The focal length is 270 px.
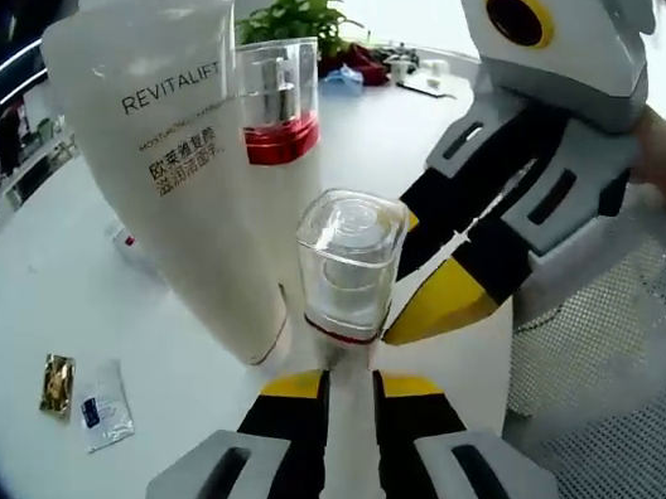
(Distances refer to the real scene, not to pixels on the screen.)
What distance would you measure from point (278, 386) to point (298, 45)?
0.130m

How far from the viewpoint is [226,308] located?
92 mm

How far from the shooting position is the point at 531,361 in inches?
6.59

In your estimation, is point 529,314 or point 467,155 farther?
point 529,314

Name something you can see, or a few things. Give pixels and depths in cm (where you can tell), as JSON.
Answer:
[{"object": "red-banded pump bottle", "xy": [279, 103], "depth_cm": 9.0}, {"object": "white mesh wall", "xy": [621, 362]}, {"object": "gold sachet", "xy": [59, 384]}, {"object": "round table", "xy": [27, 287]}, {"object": "REVITALIFT tube", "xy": [178, 160], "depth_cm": 5.5}, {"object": "clear square cap", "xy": [350, 260]}]

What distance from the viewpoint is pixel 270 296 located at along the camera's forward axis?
11.8cm

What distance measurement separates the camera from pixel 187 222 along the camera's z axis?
6.4cm

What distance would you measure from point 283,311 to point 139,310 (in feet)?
0.480

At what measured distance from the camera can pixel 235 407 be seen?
13.7 cm

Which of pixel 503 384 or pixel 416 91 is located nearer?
pixel 503 384

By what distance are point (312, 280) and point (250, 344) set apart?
63 millimetres

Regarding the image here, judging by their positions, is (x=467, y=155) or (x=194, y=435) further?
(x=194, y=435)

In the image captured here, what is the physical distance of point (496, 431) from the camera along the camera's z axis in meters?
0.118

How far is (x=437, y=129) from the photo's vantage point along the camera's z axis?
45.8cm

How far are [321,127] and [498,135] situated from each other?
0.388 meters

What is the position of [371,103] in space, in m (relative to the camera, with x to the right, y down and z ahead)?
(0.088, -0.344, 0.560)

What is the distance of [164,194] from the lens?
5.5 cm

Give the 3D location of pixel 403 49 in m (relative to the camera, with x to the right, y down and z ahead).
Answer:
(0.359, -1.071, 1.098)
